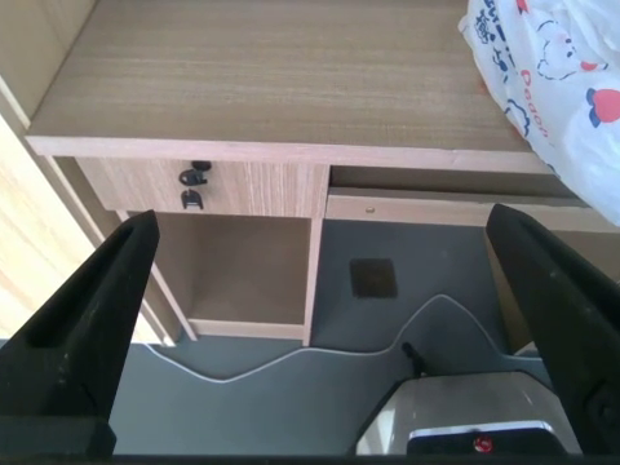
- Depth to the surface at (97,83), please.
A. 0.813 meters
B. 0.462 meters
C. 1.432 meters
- B
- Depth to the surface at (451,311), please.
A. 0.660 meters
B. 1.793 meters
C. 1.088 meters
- C
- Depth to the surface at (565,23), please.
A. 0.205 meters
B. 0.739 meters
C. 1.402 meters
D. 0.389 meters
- D
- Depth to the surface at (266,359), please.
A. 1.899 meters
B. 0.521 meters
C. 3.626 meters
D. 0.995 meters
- D
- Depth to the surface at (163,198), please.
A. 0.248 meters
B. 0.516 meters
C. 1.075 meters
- B
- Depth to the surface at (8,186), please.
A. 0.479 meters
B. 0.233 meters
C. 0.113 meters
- A
